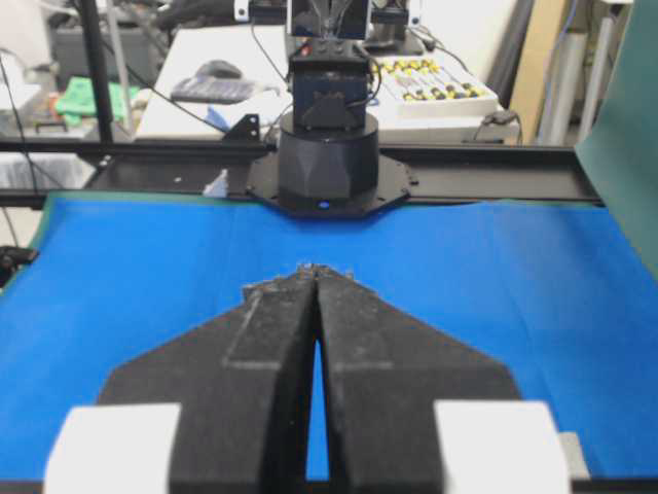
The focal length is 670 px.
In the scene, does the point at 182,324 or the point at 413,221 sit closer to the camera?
the point at 182,324

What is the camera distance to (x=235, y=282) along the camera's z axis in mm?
672

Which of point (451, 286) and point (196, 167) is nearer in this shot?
point (451, 286)

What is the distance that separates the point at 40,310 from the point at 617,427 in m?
0.511

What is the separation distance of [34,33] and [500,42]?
2.284 m

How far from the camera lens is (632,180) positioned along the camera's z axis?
0.780 metres

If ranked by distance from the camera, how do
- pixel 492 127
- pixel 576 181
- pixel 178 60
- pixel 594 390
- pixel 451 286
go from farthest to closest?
pixel 178 60, pixel 492 127, pixel 576 181, pixel 451 286, pixel 594 390

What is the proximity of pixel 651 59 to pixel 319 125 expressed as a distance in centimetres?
37.3

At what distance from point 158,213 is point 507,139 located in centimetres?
63.8

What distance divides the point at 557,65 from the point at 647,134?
1995 mm

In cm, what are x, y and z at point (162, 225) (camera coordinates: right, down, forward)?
(-18.7, -3.5, 77.0)

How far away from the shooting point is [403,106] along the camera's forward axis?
3.698 feet

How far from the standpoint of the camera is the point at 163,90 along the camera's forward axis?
1239mm

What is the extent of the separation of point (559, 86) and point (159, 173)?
2.115m

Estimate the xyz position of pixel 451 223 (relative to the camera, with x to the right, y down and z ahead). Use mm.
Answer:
(148, -38, 782)

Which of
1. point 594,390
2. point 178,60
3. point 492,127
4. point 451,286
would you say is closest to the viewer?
point 594,390

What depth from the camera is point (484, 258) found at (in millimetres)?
716

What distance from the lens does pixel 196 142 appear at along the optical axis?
0.960 meters

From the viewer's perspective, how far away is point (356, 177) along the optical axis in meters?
0.795

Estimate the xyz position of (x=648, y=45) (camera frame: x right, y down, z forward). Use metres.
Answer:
(0.357, -0.233, 0.738)

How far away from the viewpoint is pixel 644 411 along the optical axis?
521 mm

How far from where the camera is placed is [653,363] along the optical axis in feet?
1.871

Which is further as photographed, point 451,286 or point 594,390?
point 451,286
